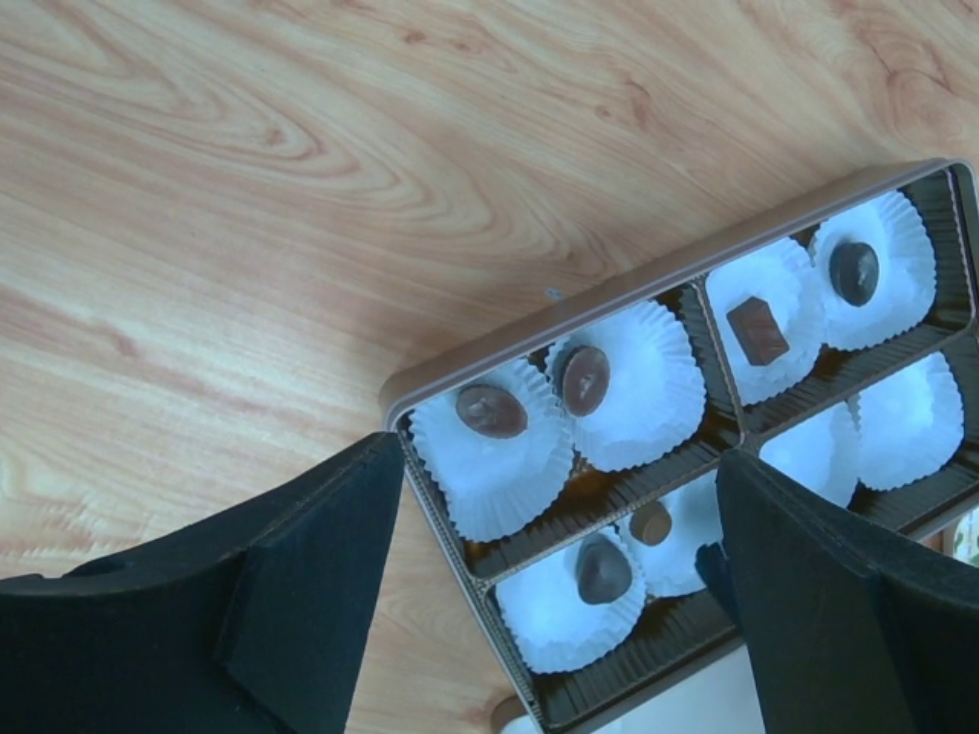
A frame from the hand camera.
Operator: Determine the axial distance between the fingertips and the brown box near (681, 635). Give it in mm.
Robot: 44 millimeters forward.
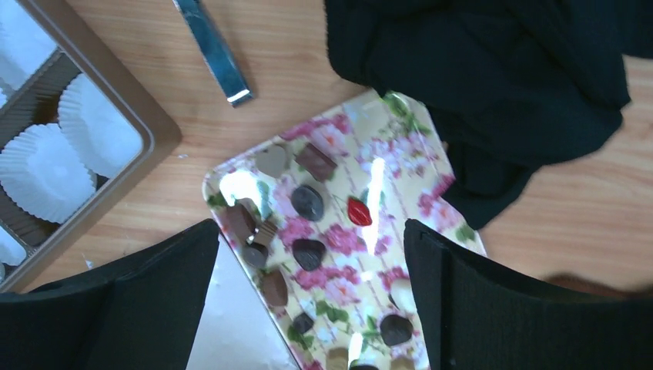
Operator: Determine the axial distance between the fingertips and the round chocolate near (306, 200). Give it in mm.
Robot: 99 millimeters forward.
